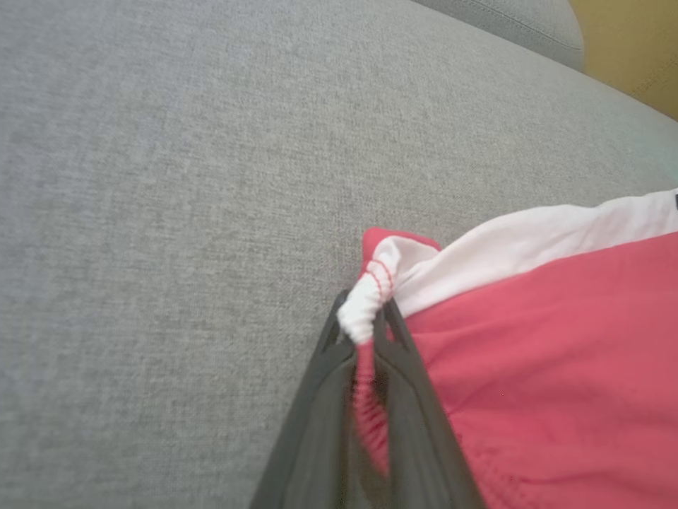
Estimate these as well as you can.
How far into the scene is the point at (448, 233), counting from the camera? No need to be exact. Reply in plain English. Maybe 139 mm.
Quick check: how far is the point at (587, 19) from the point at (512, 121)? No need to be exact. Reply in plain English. Roughly 555 mm in a straight line.
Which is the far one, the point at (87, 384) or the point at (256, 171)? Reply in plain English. The point at (256, 171) is the farther one.
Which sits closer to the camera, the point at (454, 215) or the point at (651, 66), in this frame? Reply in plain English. The point at (454, 215).
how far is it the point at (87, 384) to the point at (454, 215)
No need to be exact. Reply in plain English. I get 135 mm.
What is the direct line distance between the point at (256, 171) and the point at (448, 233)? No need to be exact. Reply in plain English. Close to 78 mm.
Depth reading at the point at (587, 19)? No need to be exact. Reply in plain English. About 537 mm.
